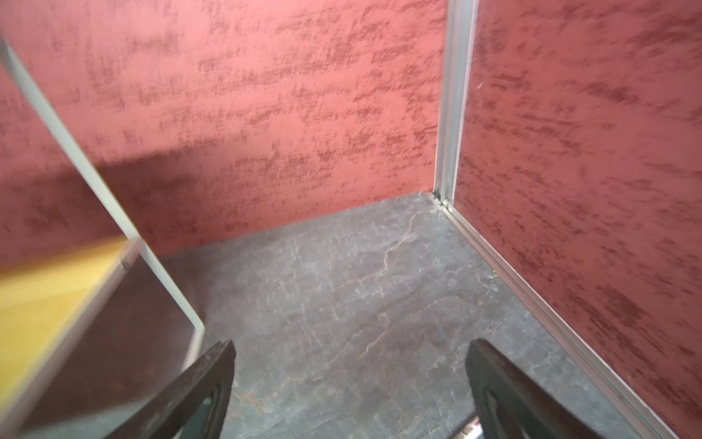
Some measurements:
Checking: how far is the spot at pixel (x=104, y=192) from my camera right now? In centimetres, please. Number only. 23.1
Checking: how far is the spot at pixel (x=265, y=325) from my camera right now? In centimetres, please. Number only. 34.3
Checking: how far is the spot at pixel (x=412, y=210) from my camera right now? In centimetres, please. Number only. 50.1
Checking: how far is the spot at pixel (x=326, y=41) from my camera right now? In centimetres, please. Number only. 38.9
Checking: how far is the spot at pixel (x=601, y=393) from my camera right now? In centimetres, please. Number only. 23.6
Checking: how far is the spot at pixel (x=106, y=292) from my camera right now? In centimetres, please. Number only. 20.6
